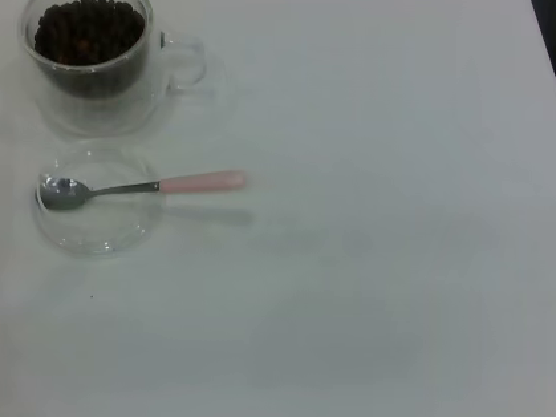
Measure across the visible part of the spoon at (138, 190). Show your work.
True span ≈ 13.8 cm
Endpoints: (39, 193), (240, 187)
Apparent span = √((240 - 39)² + (193 - 187)²) = 201 px
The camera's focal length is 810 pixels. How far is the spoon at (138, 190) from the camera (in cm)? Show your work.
Distance from the camera = focal length × true span / apparent span = 810 × 13.8 / 201 = 55.6 cm
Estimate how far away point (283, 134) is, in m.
0.58
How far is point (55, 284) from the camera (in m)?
0.52
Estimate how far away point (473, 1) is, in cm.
63.9
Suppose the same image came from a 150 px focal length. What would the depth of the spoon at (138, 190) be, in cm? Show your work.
Distance from the camera = focal length × true span / apparent span = 150 × 13.8 / 201 = 10.3 cm
